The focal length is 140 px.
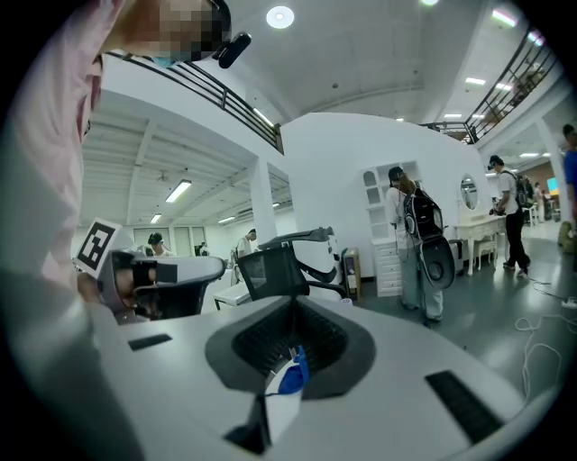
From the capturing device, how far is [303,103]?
418.9 centimetres

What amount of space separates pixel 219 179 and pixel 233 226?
325.5 centimetres

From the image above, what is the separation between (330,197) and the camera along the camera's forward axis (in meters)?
2.322

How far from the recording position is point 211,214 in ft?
16.787

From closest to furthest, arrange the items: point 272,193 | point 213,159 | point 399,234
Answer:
point 399,234 < point 213,159 < point 272,193

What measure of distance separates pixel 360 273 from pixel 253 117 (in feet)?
11.341

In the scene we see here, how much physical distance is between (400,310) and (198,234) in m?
6.615

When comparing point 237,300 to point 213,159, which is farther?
point 213,159

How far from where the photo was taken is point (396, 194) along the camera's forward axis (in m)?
1.075

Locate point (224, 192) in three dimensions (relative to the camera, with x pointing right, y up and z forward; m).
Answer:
(-1.947, 1.020, 3.440)

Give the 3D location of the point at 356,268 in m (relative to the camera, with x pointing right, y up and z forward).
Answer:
(0.806, -0.518, 1.633)

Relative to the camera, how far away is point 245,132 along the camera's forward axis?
5.632 ft

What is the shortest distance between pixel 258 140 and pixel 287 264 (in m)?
2.013

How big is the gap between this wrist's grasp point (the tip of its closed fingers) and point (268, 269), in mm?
884

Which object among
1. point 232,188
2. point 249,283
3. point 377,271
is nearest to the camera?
point 249,283

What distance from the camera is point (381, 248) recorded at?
5.027ft

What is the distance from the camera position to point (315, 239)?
46.18 inches

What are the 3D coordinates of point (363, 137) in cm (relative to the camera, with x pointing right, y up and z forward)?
(123.7, 164.0, 199.4)

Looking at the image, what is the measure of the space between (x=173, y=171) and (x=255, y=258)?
8.064 feet

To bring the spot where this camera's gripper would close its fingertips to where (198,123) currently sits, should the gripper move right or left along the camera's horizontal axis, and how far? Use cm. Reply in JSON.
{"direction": "left", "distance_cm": 100.4}

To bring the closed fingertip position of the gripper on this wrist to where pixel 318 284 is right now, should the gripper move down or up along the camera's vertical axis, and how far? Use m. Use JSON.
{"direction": "down", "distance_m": 0.376}

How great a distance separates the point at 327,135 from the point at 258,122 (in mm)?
1420

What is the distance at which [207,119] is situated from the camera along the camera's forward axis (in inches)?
44.96

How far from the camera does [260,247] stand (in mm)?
1371

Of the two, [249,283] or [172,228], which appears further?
[172,228]

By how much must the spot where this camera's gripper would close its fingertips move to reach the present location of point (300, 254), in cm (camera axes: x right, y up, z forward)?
(6.1, -16.4, 103.5)

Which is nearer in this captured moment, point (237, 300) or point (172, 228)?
point (237, 300)
